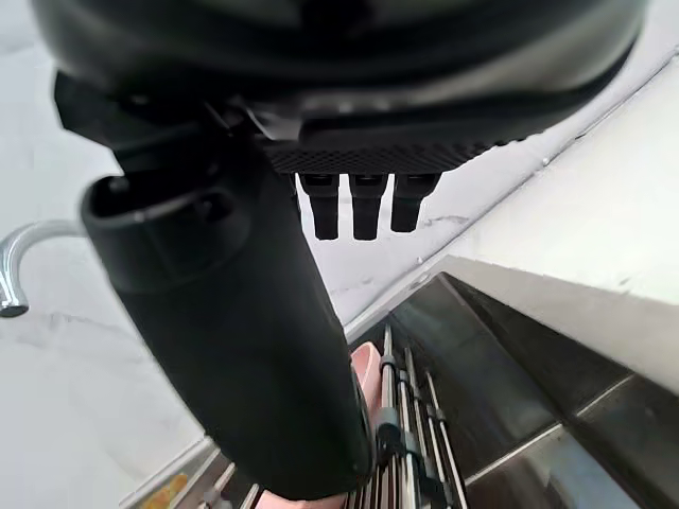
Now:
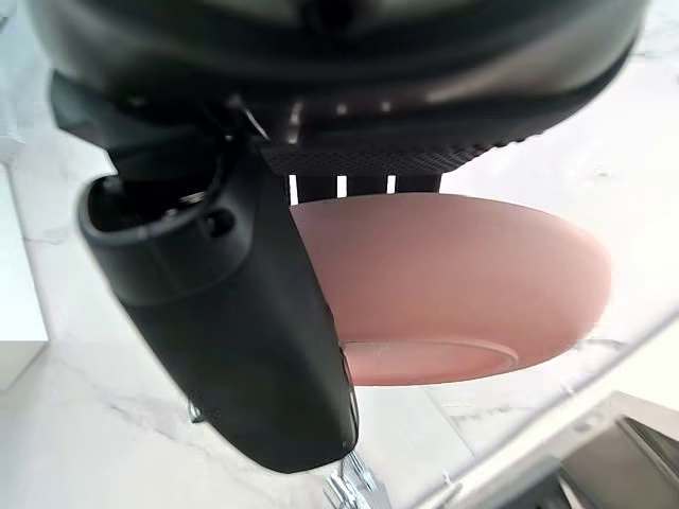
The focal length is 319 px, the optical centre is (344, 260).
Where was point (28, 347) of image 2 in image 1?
out of view
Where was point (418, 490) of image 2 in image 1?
hidden
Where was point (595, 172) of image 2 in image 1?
hidden
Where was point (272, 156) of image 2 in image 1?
on the gripper
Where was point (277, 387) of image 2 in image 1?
on the gripper
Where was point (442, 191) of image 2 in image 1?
hidden
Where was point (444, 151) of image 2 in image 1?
on the gripper
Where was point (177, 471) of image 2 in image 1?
[55, 376]
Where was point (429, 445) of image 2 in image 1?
hidden
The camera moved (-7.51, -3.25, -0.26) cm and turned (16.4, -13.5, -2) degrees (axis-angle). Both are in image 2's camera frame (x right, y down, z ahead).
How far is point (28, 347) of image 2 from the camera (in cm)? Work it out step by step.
Match in image 1: out of view, so can't triangulate
Depth ≈ 77.7 cm
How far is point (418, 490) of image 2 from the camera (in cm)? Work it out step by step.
Match in image 1: hidden, so can't triangulate
Depth ≈ 43.6 cm
